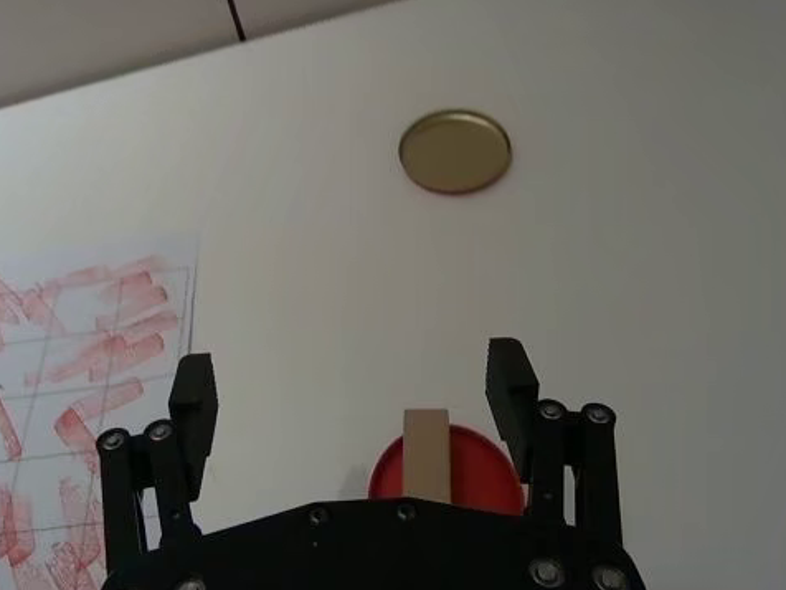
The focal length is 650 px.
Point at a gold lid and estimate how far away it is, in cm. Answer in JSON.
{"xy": [454, 149], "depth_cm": 38.9}
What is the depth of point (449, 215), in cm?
36.3
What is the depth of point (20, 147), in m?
0.452
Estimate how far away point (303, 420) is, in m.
0.304
